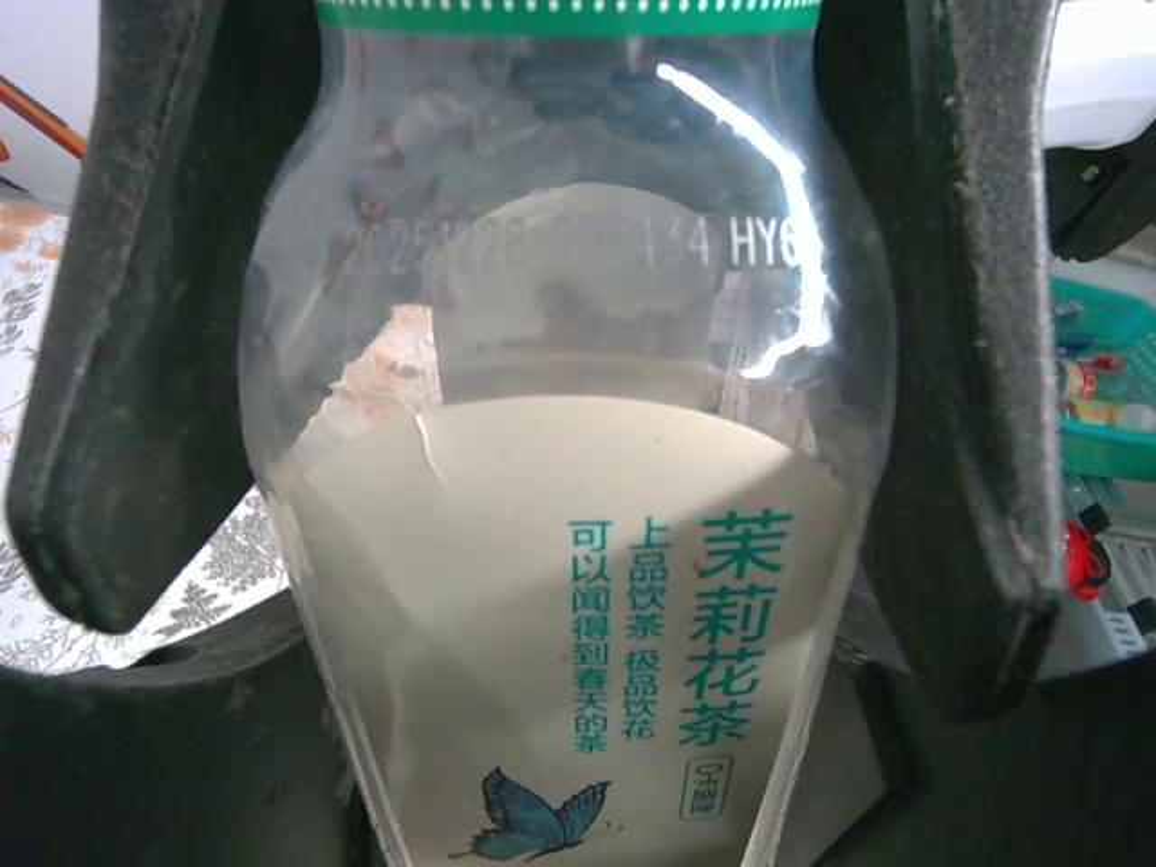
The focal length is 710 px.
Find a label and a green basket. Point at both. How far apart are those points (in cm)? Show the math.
Label: at (564, 595), depth ~ 6.8 cm
Green basket: at (1122, 324), depth ~ 88.4 cm
Difference in the image plane ~ 71.4 cm
Depth difference = 88.4 - 6.8 = 81.6 cm
Total distance = sqrt(difference in the image plane**2 + depth difference**2) = sqrt(71.4**2 + 81.6**2) = 108.4 cm
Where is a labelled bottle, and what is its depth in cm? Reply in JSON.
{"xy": [568, 338], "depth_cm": 5.5}
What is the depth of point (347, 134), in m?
0.07
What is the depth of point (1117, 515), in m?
0.79
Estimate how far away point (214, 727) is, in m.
0.06
